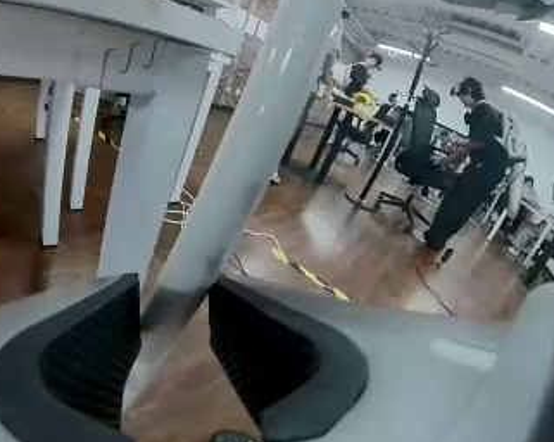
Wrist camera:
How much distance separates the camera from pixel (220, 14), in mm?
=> 2718
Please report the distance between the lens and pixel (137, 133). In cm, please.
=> 20.6
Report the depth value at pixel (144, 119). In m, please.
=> 0.197
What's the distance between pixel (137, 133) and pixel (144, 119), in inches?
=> 0.7
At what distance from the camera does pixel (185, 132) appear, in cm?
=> 23.2
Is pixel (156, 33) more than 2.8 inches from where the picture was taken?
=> Yes.
